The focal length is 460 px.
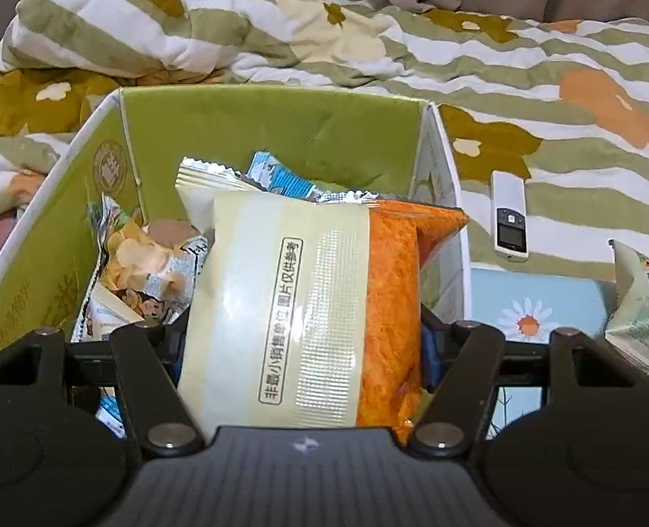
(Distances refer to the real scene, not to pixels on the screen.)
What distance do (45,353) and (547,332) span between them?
35.4 cm

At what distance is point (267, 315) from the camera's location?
0.334ft

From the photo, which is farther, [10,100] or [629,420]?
[10,100]

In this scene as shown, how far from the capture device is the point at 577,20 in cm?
102.1

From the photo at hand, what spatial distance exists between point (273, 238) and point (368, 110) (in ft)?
0.784

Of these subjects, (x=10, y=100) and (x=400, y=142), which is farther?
(x=10, y=100)

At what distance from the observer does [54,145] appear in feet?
2.066

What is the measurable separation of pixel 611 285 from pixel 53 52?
36.60 inches

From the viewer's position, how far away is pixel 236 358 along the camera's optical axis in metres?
0.097

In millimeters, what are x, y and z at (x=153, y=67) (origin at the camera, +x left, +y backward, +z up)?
(328, -769, 368)

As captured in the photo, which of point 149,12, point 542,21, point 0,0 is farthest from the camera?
point 542,21

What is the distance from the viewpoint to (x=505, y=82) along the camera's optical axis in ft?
2.761

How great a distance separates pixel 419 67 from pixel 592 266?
55.7 centimetres

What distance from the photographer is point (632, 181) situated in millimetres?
626

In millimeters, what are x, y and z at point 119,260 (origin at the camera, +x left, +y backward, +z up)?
(130, -270, -1)

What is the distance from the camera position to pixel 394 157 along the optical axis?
0.343 m

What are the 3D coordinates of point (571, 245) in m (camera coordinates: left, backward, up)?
(-0.361, -0.598, 0.015)

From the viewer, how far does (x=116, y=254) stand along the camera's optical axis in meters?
0.271

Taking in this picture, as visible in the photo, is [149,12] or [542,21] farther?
[542,21]

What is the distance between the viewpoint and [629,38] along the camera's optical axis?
2.995 feet

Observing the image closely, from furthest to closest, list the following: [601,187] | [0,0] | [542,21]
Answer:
[542,21] → [0,0] → [601,187]

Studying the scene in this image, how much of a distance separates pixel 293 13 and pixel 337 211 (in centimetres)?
87.2

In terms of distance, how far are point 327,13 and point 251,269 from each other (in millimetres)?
908
